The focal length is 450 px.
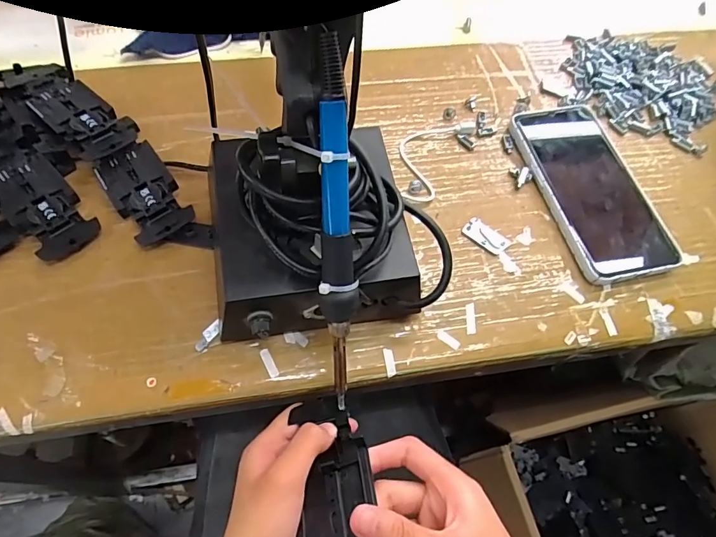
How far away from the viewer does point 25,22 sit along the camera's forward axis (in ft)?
1.380

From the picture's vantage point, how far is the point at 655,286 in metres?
0.358

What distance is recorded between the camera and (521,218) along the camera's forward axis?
373 millimetres

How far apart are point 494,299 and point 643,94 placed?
0.272 metres

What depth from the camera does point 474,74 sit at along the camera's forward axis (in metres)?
0.447

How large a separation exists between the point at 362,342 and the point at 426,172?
0.526 ft

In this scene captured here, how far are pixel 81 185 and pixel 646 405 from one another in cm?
84.5

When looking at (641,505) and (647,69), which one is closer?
(647,69)

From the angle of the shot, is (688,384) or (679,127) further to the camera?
(688,384)

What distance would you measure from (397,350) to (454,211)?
12.6cm

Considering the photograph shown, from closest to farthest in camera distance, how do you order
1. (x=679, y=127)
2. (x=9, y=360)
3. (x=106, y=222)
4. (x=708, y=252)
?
(x=9, y=360)
(x=106, y=222)
(x=708, y=252)
(x=679, y=127)

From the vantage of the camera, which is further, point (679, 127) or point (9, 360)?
point (679, 127)

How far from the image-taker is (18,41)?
40.9 cm

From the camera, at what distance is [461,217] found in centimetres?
36.7

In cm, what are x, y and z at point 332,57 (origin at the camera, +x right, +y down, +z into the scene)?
(-1.2, -9.5, 20.4)

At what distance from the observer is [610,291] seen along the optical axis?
0.353 m

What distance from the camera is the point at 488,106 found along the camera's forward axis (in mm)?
426

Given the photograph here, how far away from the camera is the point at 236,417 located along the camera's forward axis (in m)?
0.454

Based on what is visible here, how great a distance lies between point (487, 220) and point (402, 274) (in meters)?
0.115

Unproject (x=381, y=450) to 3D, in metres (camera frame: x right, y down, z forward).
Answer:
(0.014, 0.110, 0.273)

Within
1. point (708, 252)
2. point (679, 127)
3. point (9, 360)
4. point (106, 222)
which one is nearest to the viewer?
point (9, 360)

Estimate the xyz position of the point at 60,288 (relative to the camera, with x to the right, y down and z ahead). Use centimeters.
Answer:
(-20.8, 1.4, 30.2)

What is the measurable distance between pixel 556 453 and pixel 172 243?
2.495ft
